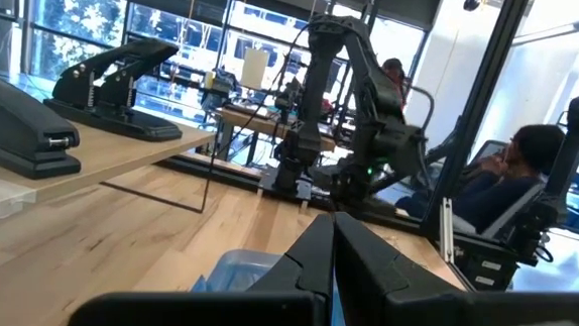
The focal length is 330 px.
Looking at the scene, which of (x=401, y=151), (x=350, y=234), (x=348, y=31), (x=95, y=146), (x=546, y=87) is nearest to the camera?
(x=350, y=234)

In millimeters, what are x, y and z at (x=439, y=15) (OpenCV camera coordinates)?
(1626, -1597, 3507)

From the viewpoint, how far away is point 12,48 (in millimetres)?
3514

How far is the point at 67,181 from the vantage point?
0.826 feet

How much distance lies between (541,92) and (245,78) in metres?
3.070

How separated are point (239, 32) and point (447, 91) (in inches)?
92.85

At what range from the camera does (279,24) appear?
3470 mm

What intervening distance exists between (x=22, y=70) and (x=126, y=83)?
4.286 m

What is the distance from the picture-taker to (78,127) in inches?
15.30

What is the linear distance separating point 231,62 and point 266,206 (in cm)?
312.3

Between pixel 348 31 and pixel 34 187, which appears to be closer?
pixel 34 187

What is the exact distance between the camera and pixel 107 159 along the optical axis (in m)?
0.322

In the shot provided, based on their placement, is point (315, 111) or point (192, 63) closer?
point (315, 111)

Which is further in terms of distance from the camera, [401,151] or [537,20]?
[537,20]

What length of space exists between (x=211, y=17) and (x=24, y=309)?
3.645 meters

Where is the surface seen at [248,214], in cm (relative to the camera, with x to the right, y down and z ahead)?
(-8.1, 10.2, 65.1)

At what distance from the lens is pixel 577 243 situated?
3761 mm

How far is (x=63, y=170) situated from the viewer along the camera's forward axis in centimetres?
25.3

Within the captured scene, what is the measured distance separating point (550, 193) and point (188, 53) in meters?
3.504

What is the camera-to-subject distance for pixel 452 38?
3.509 meters

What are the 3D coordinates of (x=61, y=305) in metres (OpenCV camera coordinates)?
(-0.227, 0.141, 0.325)

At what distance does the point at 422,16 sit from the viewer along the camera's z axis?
352.5cm

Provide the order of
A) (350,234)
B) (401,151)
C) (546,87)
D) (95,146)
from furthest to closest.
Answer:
(546,87), (401,151), (95,146), (350,234)
